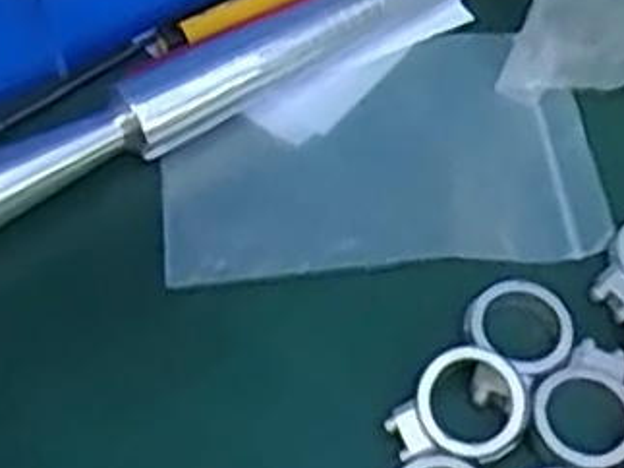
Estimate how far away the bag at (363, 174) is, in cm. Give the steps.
Endpoints: (160, 171), (590, 144)
Actual size ≈ 12.5 cm
Size in pixels = √((590 - 160)² + (171 - 144)²) = 431 px
Focal length ≈ 1200 px
Depth = focal length × actual size / size in pixels = 1200 × 12.5 / 431 = 34.8 cm
